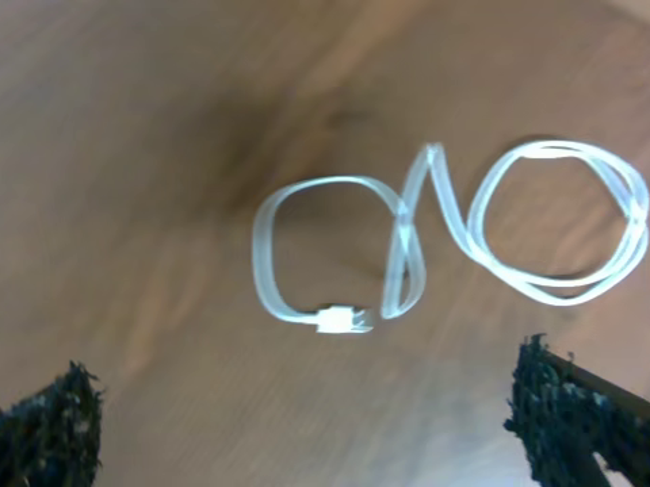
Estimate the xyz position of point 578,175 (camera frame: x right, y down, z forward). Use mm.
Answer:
(153, -41, 275)

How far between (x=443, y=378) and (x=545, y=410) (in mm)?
186

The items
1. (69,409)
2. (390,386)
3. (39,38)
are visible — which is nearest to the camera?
(69,409)

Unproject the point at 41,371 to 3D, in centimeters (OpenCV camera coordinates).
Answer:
(-18.2, 8.2, 26.7)

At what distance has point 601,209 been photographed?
0.270 meters

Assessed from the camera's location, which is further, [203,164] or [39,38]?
[39,38]

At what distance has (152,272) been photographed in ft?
0.908

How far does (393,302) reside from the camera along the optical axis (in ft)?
0.871

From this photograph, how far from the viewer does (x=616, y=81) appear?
286mm

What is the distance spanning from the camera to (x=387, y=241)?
273 mm

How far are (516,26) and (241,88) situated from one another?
0.188m

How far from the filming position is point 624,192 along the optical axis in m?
0.271

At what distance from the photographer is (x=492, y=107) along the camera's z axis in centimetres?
28.7

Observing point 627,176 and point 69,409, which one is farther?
point 627,176

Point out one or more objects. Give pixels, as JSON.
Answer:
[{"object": "white cable", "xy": [454, 222]}]

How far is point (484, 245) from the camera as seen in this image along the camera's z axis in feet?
0.884

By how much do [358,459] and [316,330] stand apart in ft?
0.246

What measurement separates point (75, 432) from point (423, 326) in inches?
8.20
